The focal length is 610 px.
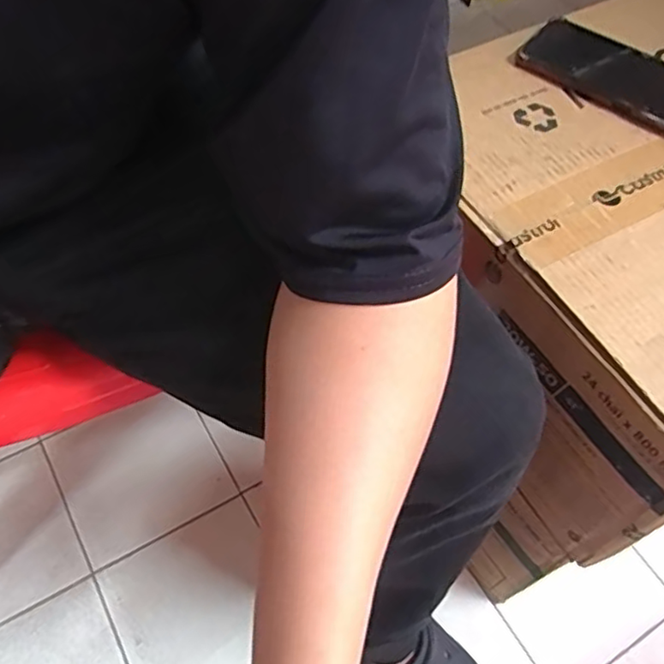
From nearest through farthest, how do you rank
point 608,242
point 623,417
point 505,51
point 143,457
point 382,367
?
point 382,367
point 623,417
point 608,242
point 505,51
point 143,457

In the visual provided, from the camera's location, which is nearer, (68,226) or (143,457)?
(68,226)

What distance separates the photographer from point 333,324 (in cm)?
27.0

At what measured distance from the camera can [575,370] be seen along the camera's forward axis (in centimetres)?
41.3

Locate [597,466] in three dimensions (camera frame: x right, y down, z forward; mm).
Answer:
(190, 97, 435)

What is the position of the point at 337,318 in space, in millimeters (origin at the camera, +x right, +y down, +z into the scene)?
(2, -5, 269)

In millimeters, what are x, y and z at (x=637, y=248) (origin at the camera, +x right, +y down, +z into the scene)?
(214, -57, 431)

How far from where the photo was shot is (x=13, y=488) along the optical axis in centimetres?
80.6

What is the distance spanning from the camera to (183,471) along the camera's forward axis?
0.827 metres

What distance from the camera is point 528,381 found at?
13.32 inches

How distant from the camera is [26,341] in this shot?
1.495ft

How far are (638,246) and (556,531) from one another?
10.05 inches

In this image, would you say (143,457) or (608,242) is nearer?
(608,242)

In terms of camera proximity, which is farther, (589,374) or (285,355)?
(589,374)

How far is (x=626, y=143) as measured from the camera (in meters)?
0.496

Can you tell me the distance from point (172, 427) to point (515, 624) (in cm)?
51.1

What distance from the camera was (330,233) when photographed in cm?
25.5

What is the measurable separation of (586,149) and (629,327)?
171 millimetres

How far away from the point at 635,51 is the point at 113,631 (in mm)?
815

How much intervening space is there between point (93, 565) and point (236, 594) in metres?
0.182

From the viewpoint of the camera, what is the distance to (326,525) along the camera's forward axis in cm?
25.3

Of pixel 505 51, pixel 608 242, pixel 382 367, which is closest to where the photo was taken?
pixel 382 367

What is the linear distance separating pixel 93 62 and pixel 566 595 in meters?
0.769
